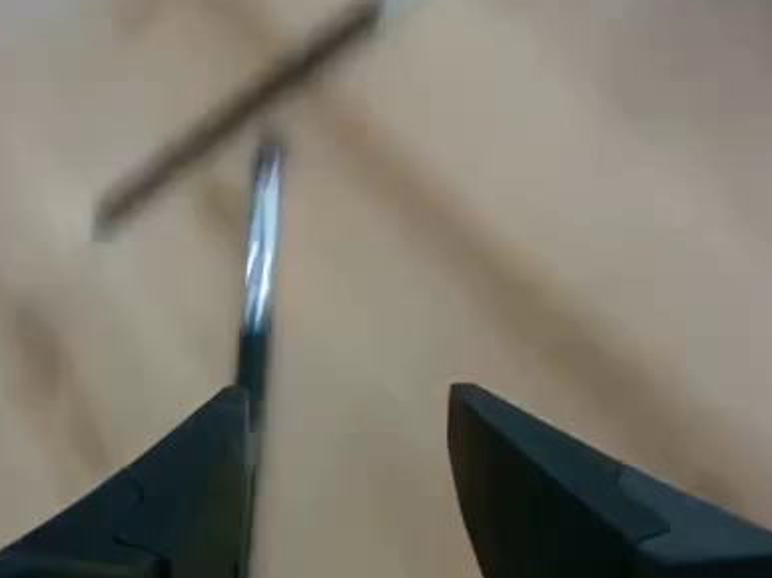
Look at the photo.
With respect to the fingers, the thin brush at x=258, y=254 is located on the left.
